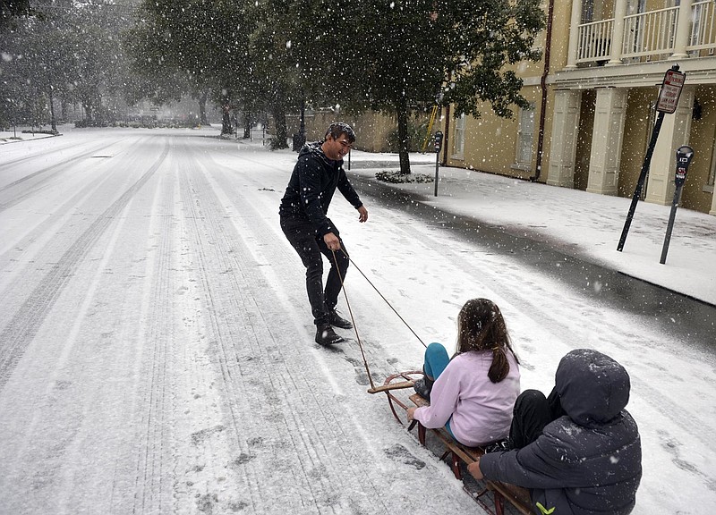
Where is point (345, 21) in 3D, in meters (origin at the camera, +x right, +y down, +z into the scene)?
(-0.31, -5.98, 14.76)

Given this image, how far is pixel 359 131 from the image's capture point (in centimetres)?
3553

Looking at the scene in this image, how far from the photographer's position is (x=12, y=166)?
20.2 meters

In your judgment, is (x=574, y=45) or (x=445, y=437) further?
(x=574, y=45)

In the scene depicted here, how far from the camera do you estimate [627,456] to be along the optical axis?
7.68 ft

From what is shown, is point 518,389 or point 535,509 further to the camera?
point 518,389

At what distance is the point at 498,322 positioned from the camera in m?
2.92

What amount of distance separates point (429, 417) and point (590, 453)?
103 centimetres

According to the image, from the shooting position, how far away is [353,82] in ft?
54.3

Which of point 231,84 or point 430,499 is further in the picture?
point 231,84

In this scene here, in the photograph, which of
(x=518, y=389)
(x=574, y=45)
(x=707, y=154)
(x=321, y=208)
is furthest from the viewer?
(x=574, y=45)

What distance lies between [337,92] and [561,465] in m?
15.9

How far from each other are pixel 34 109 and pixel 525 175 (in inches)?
2429

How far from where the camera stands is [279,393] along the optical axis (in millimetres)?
4145

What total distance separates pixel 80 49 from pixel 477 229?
2600 inches

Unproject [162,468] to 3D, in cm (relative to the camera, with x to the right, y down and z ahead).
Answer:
(-108, 117, 322)

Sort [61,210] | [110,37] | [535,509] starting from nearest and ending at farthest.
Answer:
[535,509]
[61,210]
[110,37]

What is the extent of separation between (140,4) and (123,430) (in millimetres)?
34644

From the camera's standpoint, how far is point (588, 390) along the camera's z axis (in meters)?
2.26

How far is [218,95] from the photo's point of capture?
148ft

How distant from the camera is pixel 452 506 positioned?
2.98 meters

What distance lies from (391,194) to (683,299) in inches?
372

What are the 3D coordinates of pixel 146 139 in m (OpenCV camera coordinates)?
(-15.70, -8.80, 43.19)
